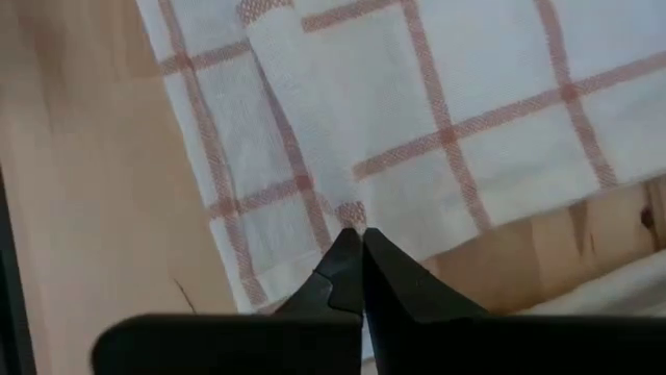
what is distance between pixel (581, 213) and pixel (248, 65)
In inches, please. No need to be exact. I'd say 6 in.
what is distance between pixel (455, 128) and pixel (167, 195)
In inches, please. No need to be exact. I'd say 5 in.
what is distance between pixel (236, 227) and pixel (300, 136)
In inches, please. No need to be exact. I'd say 2 in.
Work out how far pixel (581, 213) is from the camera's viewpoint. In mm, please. Close to 142 mm.
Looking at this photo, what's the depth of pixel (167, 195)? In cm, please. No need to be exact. Roughly 14 cm.
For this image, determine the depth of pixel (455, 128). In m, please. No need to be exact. Around 0.14 m.
